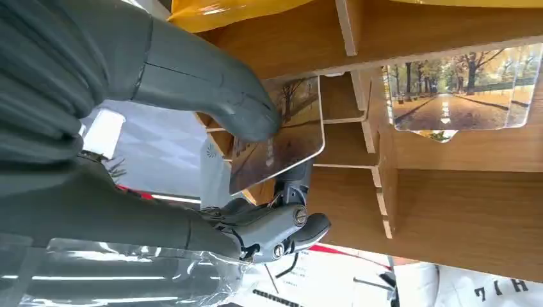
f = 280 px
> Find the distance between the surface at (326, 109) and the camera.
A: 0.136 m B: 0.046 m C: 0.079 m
A
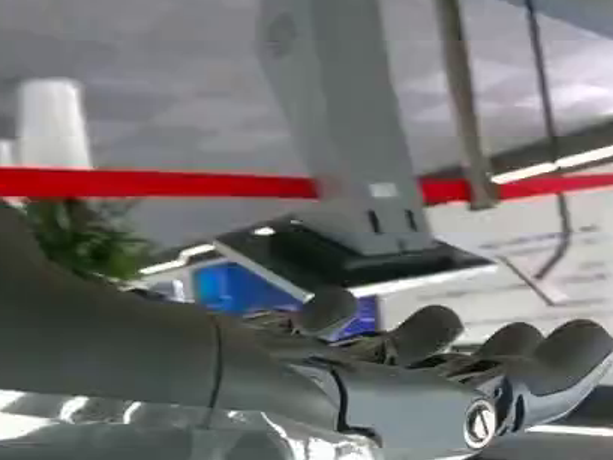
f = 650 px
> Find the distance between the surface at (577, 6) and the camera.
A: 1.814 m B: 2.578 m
B
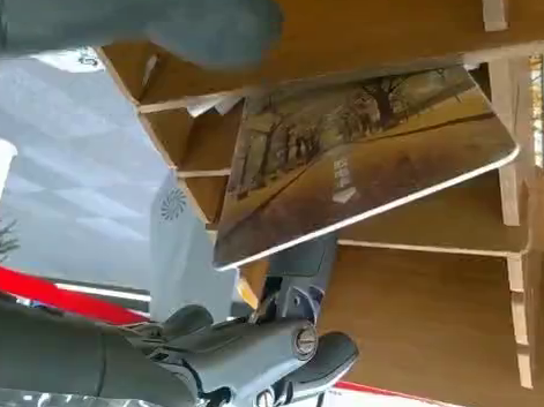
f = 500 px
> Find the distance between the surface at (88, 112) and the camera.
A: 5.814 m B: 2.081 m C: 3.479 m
B
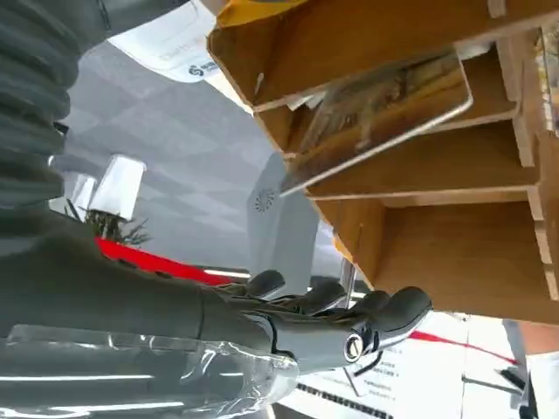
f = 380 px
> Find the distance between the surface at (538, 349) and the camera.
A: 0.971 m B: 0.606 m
B
